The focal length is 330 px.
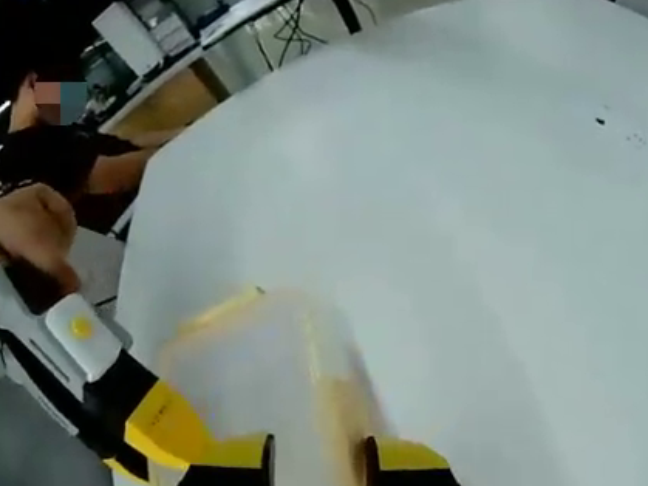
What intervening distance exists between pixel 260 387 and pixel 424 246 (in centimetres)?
15.4

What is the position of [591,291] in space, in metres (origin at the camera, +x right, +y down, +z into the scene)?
(0.171, 0.022, 0.156)

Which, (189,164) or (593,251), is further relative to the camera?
(189,164)

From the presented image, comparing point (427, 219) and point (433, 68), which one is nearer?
point (427, 219)

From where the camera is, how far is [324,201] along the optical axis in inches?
11.68

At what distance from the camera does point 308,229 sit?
0.929 feet

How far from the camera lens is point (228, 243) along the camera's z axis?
0.320 meters

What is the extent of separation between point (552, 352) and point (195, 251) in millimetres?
337

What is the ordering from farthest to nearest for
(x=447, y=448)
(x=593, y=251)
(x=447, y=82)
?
(x=447, y=82)
(x=593, y=251)
(x=447, y=448)

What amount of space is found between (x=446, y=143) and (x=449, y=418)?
23.3 cm

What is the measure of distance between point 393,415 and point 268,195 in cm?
24.6

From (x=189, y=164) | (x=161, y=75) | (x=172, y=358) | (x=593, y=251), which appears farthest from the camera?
(x=161, y=75)

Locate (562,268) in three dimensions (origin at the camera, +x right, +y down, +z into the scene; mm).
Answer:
(156, 10, 174)

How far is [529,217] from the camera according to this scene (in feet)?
0.673

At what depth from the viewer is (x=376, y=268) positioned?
0.764 ft

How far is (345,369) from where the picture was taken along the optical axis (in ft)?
0.646

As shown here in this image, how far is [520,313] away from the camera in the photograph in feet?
0.562

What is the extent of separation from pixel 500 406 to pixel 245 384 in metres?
0.174

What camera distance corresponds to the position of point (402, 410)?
0.167 meters

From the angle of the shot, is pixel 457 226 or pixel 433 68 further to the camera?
pixel 433 68

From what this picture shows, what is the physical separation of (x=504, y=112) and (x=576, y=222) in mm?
148

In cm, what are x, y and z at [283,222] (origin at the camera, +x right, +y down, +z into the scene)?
(-3.7, -2.0, 30.3)

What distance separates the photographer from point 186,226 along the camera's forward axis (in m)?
0.379
